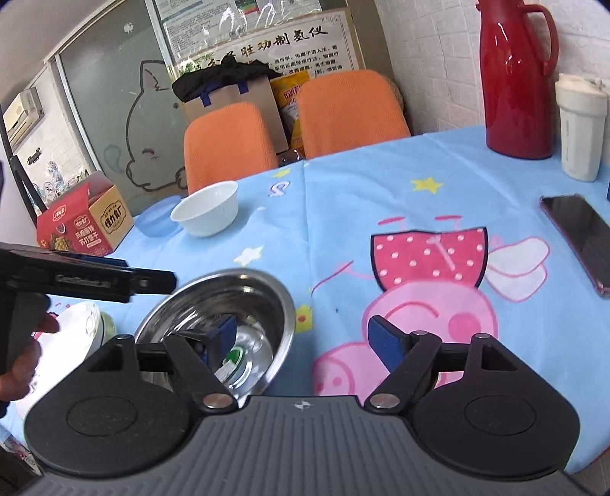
### Out of pixel (225,271) and pixel (286,314), which is closer in?
pixel (286,314)

### Pixel (419,342) is how far from pixel (398,293)?
5.5 inches

### depth of pixel (402,202)
13.0 inches

### How far from the camera would you say pixel (179,210) is?
16.3 inches

### Distance from camera to pixel (398,293): does it exceed 5 inches? (yes/no)
yes

### distance from camera to pixel (419,342)?
3.4 inches

### depth of pixel (145,121)
51.8 inches

### How far is pixel (145,121) from pixel (286,314)?
64.6 inches

